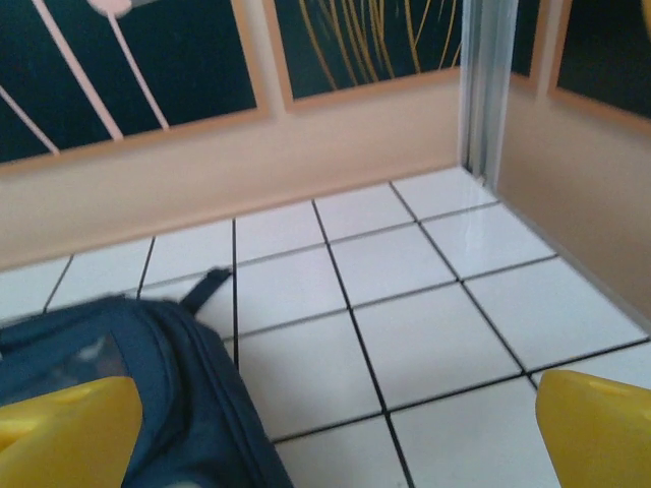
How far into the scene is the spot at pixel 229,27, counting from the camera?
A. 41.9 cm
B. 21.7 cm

A.

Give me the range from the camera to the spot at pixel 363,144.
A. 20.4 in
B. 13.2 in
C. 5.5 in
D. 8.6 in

A.

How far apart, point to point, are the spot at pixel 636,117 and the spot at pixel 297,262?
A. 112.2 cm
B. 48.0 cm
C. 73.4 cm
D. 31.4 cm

D.

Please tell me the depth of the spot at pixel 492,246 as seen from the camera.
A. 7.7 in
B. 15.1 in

B.

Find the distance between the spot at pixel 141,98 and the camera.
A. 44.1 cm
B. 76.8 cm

A.

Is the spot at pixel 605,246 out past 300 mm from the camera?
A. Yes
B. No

A.

